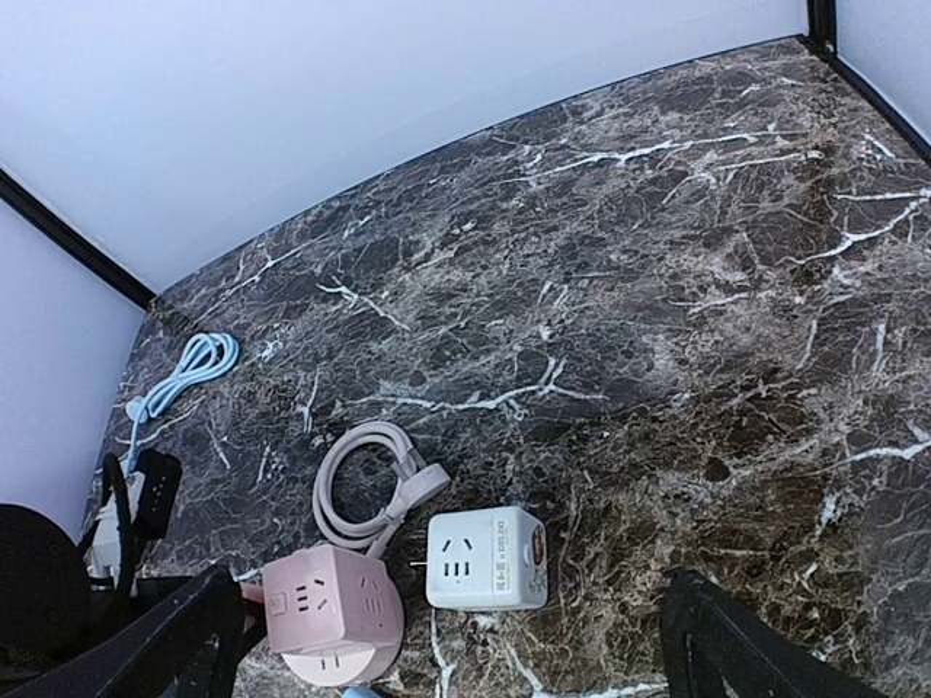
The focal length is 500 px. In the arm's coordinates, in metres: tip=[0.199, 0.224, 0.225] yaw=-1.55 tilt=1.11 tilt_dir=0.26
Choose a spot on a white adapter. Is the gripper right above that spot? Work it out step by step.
White adapter: at (486, 553)
Going straight down, the gripper lands at: (618, 625)
Offset right in the image ≈ -0.058 m
Offset up in the image ≈ 0.045 m
Image right, in the arm's axes = (cos(yaw), sin(yaw)) = (cos(-1.55), sin(-1.55)) = (0.021, -1.000)
Image up, in the arm's axes = (-sin(yaw), cos(yaw)) = (1.000, 0.021)
Move = offset right × image right + offset up × image up = -0.058 × (0.021, -1.000) + 0.045 × (1.000, 0.021) = (0.044, 0.059) m
New position = tip + move = (0.199, 0.224) + (0.044, 0.059) = (0.243, 0.283) m
Length of the move = √(0.044² + 0.059²) = 0.074 m
Lined up (within 0.02 m)? 0.074 ≥ 0.02, so no
